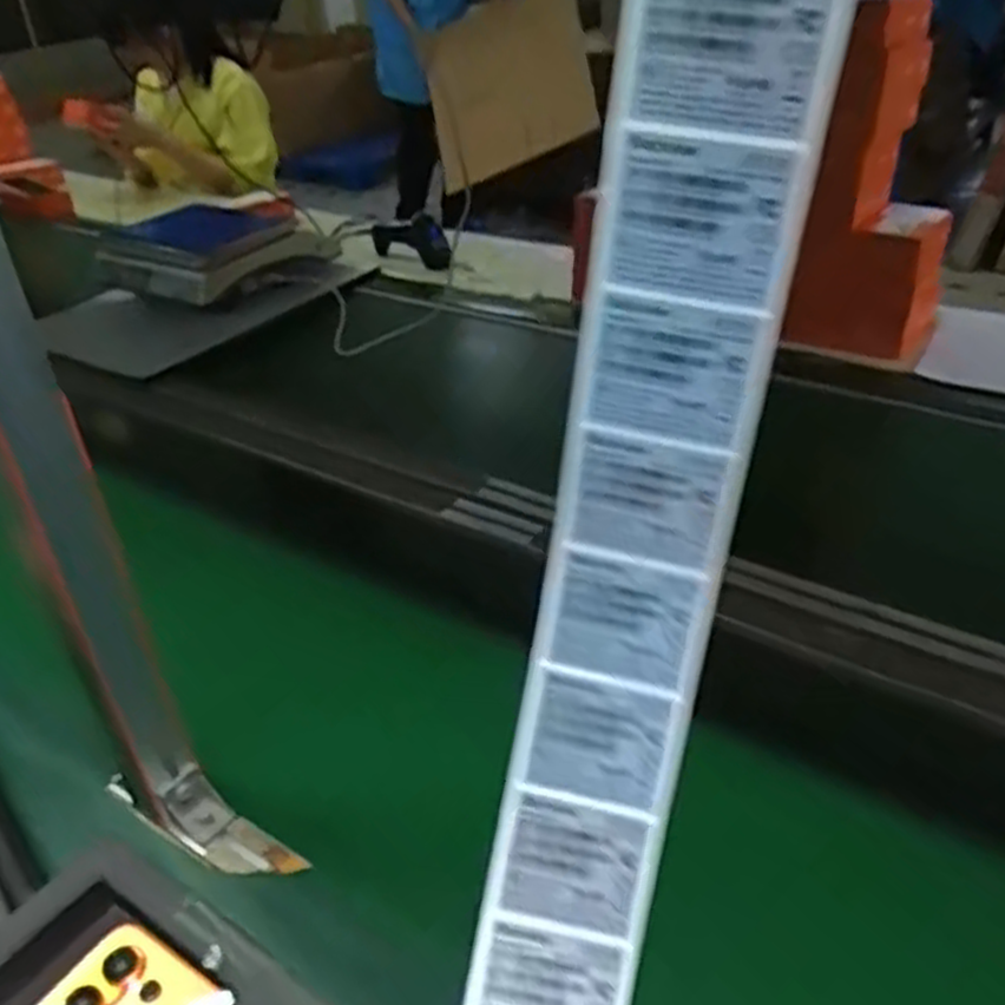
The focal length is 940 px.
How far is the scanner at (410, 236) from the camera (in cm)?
189.8
